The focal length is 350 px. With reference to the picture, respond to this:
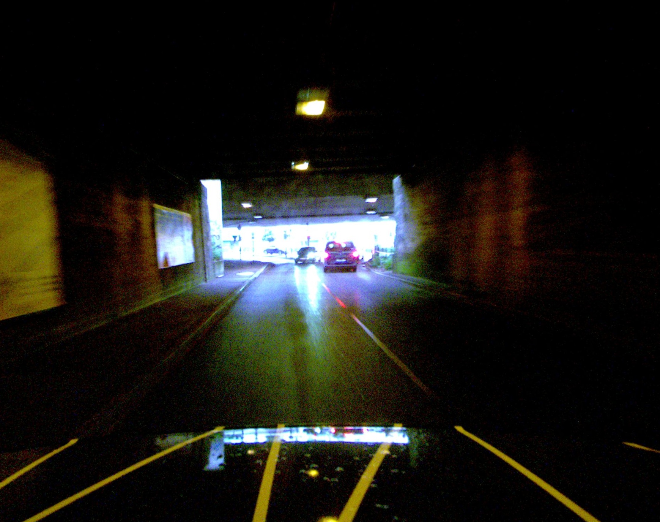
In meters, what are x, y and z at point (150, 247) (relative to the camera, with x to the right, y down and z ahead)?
(-4.75, -0.34, 8.48)

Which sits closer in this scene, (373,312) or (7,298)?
(7,298)

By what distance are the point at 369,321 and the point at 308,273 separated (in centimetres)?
1289

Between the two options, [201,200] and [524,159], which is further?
[201,200]

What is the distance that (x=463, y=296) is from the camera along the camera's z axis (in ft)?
34.8

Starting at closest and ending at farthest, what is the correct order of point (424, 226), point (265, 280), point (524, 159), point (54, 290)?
point (54, 290), point (524, 159), point (424, 226), point (265, 280)

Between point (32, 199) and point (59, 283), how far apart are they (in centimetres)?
135

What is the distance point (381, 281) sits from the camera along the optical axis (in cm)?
1595

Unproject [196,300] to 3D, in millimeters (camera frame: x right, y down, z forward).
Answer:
(-4035, 1197, 9910)

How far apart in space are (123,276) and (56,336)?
2.34m

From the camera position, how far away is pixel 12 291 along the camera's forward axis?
388 cm

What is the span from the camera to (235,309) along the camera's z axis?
31.0ft

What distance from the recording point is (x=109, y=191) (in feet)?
21.5

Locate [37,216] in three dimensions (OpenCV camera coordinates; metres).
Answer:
(-4.19, -0.63, 4.38)

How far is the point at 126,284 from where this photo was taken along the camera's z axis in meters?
7.01

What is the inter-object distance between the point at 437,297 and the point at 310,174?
22.5ft

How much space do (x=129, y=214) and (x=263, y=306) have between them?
428 centimetres

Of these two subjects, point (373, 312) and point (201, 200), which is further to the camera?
point (201, 200)

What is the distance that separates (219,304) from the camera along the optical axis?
9182mm

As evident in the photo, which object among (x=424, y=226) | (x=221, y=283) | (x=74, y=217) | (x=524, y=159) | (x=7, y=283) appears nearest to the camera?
(x=7, y=283)

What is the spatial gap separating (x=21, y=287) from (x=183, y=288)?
7.07 m

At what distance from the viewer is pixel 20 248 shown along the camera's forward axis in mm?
4042

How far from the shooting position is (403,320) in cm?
801
